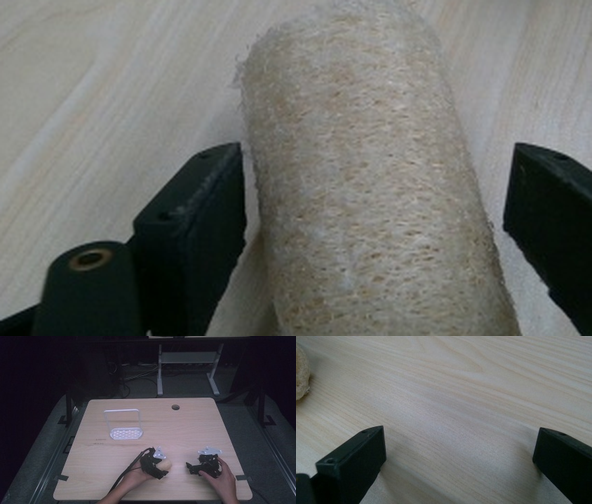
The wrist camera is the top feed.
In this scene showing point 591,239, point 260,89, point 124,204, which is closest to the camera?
point 591,239

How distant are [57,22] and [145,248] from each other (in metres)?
0.114

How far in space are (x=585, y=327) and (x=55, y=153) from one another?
140 mm

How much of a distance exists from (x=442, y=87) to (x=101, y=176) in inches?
3.90

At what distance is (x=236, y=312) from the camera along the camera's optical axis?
0.375ft

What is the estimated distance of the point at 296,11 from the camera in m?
0.143

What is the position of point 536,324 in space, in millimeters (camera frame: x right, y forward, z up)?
(65, 108, -42)

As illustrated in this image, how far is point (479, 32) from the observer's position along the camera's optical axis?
13.7 centimetres

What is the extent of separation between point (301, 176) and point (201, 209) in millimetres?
18

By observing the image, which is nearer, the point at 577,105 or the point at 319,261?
the point at 319,261

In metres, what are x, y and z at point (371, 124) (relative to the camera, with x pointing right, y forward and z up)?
(0.014, 0.075, 0.008)

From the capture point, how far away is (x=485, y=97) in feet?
0.423

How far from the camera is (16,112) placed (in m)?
0.136

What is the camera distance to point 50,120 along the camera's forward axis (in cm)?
13.5

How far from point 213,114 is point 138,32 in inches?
1.62

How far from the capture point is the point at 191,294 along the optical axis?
0.069 meters

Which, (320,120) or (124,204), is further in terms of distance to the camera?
(124,204)

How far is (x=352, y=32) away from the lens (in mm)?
80

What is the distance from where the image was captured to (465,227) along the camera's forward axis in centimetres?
7.3

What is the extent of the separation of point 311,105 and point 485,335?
50 mm

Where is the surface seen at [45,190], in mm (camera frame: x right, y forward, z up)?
(-71, 128, -6)

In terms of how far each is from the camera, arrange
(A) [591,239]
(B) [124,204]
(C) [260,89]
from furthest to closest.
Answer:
(B) [124,204] > (C) [260,89] > (A) [591,239]

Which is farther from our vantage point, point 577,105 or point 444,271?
point 577,105
